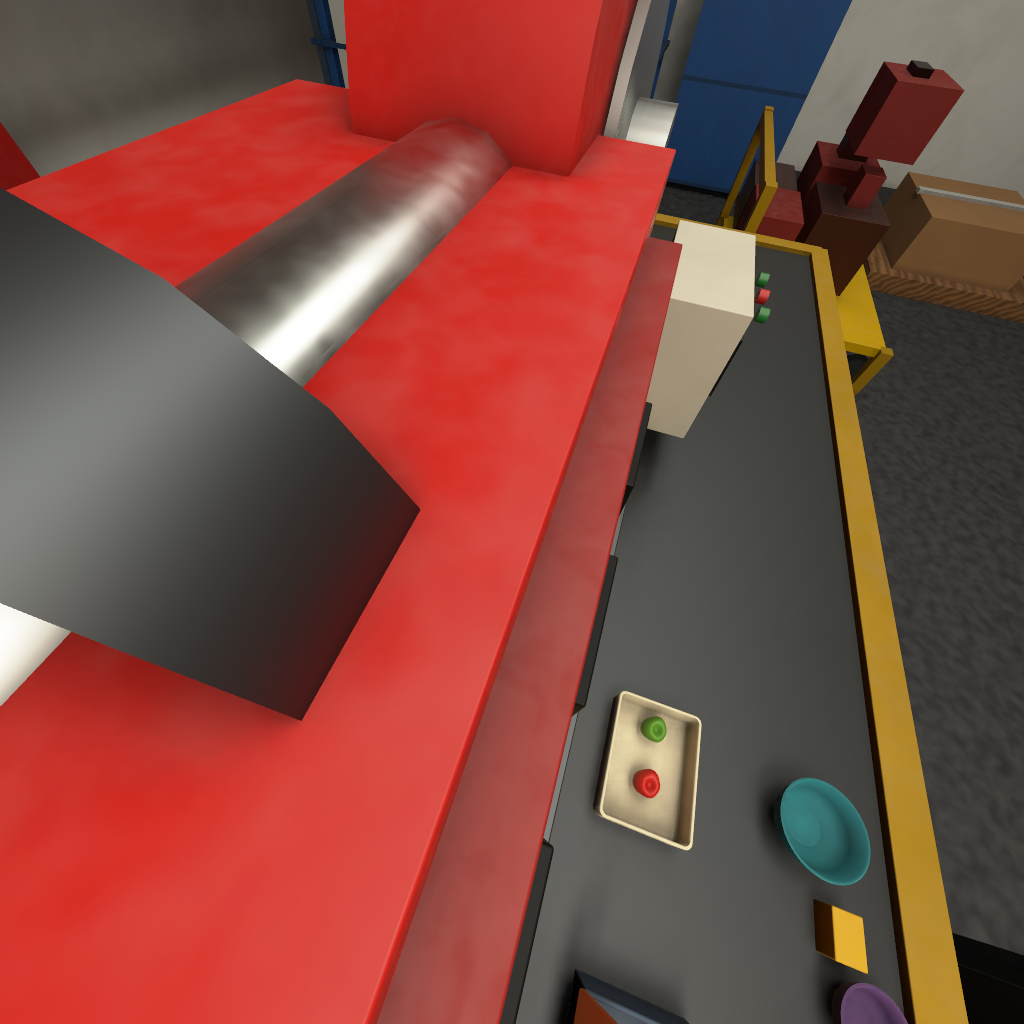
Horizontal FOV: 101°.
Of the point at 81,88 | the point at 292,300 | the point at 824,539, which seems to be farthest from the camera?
the point at 81,88

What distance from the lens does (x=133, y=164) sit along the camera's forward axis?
0.406 m

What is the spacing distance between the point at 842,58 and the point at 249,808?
621.0cm

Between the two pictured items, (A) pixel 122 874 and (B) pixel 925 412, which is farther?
(B) pixel 925 412

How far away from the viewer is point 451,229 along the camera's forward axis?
0.369 m

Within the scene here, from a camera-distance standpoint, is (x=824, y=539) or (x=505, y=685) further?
(x=824, y=539)

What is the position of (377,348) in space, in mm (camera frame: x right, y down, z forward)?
(-88, -107, 274)

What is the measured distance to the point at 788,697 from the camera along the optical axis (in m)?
0.668

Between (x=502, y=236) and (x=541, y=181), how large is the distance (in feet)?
0.438

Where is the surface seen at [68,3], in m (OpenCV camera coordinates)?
(-2.826, -3.240, 2.655)

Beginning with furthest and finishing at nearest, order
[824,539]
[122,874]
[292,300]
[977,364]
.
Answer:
[977,364]
[824,539]
[292,300]
[122,874]

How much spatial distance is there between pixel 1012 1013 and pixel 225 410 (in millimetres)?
1373

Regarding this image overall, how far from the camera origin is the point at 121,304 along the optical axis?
12.9cm

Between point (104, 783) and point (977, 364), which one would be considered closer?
point (104, 783)

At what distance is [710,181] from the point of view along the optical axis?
3746mm

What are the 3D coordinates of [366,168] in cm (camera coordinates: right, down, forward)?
(-12.9, -30.4, 36.9)

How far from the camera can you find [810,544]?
830 mm

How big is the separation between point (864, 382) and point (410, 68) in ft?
9.152

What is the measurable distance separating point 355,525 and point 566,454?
0.119m

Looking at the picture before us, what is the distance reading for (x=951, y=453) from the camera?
216.7 centimetres

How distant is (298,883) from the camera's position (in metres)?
0.130

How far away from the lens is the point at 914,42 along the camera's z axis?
3503 mm

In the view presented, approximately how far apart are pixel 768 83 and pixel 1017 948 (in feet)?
16.240
